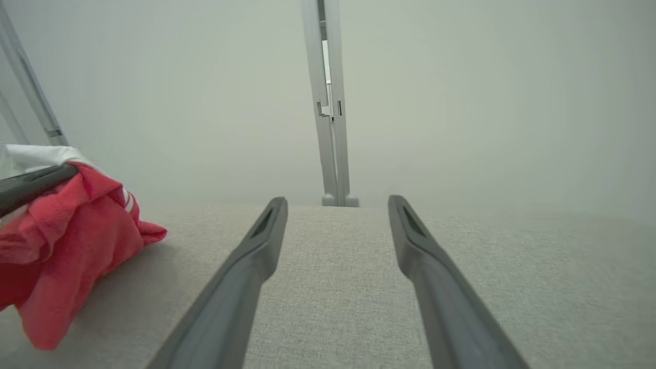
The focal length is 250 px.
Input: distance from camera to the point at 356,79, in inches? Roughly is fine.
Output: About 23 in.
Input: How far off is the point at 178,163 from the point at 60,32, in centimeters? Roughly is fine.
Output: Around 52 cm.
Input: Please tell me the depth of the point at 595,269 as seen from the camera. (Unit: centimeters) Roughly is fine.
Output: About 25 cm from the camera.
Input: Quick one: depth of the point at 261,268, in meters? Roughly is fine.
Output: I'd estimate 0.08 m.
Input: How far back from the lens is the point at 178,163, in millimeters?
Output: It's roughly 827 mm from the lens.
